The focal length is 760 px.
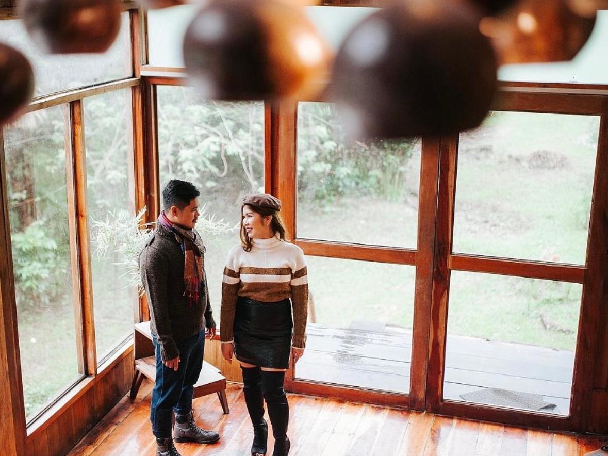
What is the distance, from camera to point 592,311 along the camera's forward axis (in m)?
4.25

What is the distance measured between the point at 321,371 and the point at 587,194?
1.85m

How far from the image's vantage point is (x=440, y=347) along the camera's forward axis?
4502 millimetres

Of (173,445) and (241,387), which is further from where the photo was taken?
(241,387)

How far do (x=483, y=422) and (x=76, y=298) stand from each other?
2.44 meters

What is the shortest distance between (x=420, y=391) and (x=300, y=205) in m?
1.31

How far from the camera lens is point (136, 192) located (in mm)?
4646

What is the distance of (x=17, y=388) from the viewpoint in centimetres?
353

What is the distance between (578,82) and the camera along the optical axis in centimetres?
398

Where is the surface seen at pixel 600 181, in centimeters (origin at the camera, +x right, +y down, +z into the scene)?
(154, -24, 409)

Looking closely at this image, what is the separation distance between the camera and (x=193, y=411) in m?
4.48

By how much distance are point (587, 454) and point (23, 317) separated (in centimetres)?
303

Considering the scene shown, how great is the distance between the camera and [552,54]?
90 centimetres

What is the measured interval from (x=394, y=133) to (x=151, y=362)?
420 cm

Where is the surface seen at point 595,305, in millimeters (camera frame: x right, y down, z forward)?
(1571, 416, 4242)

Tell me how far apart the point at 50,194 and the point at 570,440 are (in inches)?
123

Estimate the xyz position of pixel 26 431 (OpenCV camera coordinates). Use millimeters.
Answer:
(-1355, 993, 3645)

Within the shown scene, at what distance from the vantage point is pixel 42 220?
12.2ft

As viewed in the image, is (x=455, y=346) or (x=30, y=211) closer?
(x=30, y=211)

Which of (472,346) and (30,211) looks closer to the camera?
(30,211)

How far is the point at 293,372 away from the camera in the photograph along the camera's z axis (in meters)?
4.75
